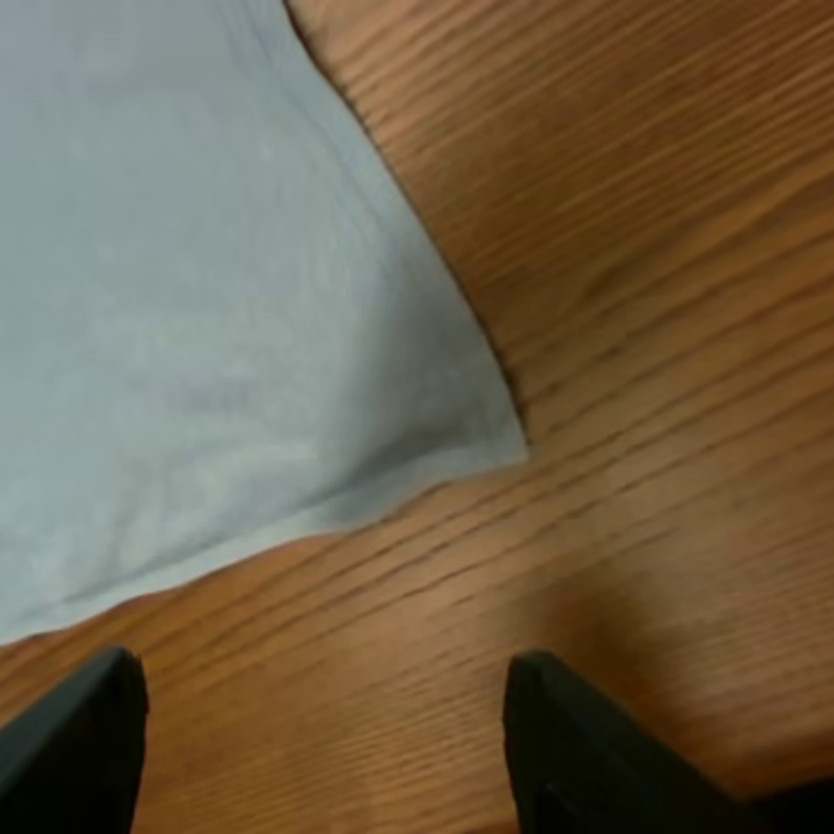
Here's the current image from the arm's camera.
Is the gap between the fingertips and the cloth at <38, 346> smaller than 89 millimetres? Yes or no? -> No.
